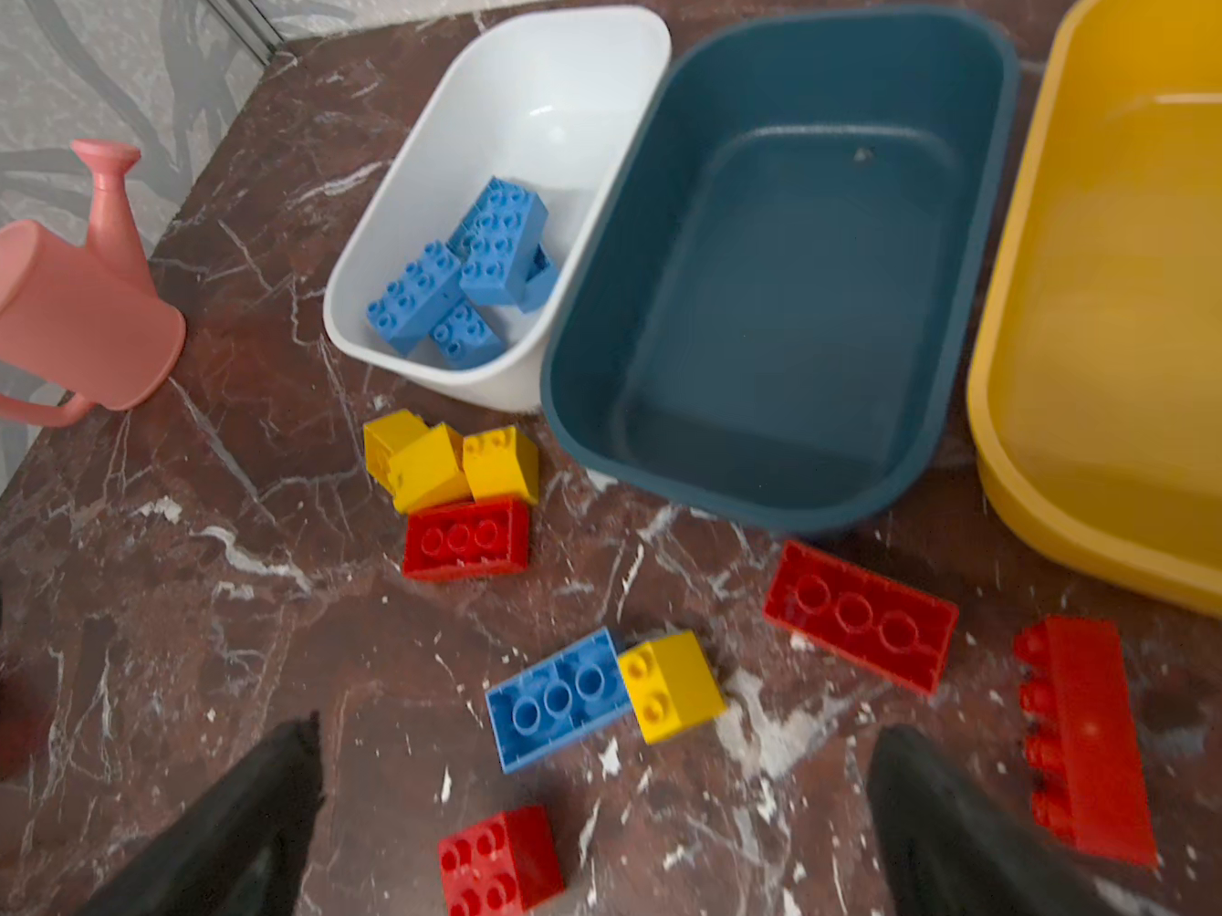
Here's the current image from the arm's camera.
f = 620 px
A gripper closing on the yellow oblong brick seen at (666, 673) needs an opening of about 3 centimetres.
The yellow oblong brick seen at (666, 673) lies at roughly 25 centimetres from the camera.
